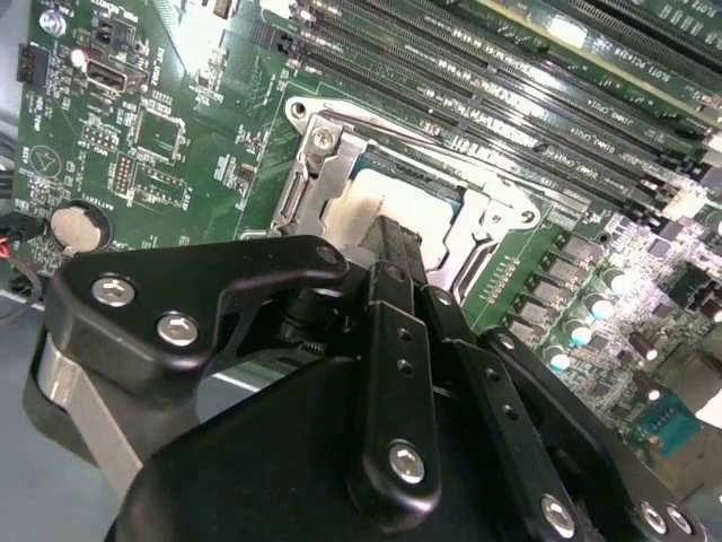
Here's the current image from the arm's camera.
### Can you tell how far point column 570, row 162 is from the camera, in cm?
About 16.2 centimeters

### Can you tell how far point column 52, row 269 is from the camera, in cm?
About 19.5 centimeters

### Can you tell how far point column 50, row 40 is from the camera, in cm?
About 15.6 centimeters

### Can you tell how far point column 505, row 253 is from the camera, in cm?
About 18.0 centimeters

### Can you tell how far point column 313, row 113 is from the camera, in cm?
About 15.7 centimeters

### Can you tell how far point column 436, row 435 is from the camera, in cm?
About 7.3 centimeters

